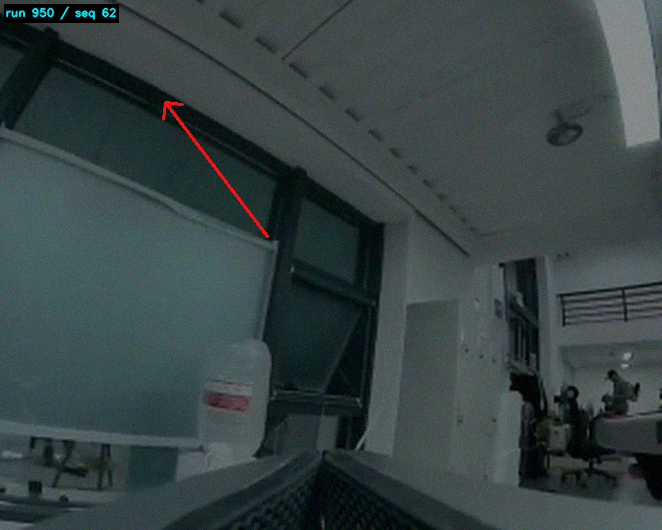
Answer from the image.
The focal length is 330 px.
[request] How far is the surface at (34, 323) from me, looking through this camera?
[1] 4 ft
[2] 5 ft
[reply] 1
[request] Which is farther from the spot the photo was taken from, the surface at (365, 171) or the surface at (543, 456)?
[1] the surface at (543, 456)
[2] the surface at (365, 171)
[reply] 1
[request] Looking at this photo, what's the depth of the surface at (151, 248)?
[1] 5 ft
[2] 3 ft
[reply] 1
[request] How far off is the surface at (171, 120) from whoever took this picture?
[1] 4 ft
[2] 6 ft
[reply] 2
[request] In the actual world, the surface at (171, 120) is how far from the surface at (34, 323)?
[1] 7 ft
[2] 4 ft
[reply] 2
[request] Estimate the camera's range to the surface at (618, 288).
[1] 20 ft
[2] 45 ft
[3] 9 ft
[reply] 1
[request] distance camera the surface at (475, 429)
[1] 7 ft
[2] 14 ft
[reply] 1
